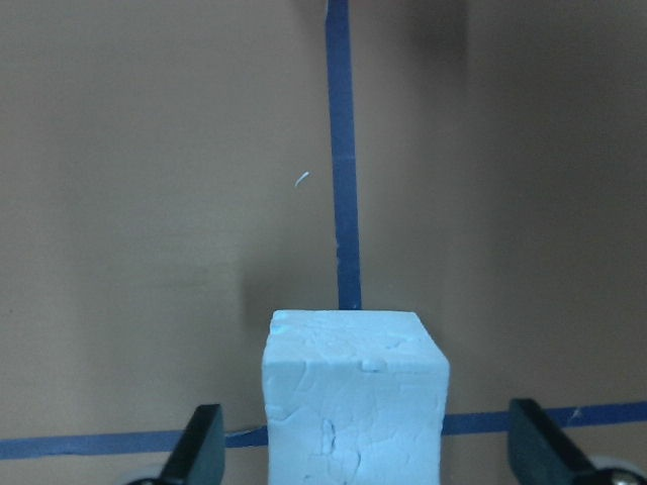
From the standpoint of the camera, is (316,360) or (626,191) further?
(626,191)

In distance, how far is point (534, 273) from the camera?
201 millimetres

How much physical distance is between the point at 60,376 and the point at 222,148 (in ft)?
0.40

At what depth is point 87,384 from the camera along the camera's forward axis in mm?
205

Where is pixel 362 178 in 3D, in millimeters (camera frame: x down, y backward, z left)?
(-27, -194, -15)

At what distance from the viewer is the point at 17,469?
0.689ft

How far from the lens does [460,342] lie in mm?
205

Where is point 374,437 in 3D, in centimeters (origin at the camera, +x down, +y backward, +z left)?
(6.1, -14.8, -1.5)

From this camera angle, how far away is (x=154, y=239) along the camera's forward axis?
0.643ft

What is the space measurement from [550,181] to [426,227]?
5.5cm

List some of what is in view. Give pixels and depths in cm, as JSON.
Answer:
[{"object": "block", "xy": [354, 399], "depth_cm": 14.6}]

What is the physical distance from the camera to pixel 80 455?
0.687 feet

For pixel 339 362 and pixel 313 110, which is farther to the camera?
pixel 313 110

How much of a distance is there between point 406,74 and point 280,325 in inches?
4.39

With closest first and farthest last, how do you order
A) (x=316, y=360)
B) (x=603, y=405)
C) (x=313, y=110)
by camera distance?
(x=316, y=360) → (x=313, y=110) → (x=603, y=405)

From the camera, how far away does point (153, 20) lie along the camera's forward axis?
18.3 centimetres

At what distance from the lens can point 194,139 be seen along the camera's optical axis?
190 millimetres

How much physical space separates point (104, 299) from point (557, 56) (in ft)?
0.70
